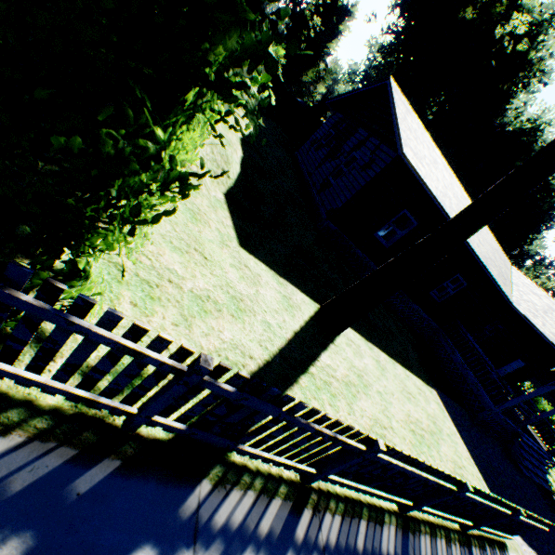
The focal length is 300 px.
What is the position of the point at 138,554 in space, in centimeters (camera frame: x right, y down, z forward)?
(-107, 213, 225)

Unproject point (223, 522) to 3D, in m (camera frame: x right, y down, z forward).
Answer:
(-0.52, 2.38, 2.84)

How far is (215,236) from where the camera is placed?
6.64 metres

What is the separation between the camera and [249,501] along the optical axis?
3168 mm

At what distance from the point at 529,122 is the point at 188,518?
5065cm

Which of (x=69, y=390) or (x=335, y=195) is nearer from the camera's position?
(x=69, y=390)

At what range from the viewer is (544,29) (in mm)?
35098

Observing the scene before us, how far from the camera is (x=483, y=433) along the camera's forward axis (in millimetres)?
13158

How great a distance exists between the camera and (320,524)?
11.9ft

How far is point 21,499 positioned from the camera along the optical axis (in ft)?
6.60

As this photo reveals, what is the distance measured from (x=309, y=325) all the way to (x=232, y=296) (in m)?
2.40

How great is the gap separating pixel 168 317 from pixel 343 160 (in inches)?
495

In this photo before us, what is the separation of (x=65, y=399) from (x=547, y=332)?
676 inches

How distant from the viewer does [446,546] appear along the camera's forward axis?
531 cm

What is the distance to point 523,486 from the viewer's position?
12379 mm

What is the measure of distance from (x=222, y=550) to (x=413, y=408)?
7736mm

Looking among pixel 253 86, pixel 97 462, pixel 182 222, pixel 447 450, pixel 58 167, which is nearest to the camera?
pixel 253 86

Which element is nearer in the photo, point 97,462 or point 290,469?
point 97,462

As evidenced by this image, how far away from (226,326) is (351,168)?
34.8 feet

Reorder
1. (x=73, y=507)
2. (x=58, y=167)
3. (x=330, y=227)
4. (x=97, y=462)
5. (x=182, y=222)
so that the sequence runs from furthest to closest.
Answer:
(x=330, y=227) > (x=182, y=222) > (x=58, y=167) > (x=97, y=462) > (x=73, y=507)

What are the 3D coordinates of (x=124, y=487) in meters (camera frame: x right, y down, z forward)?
(-1.28, 1.76, 2.46)

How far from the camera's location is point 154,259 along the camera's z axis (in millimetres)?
4703
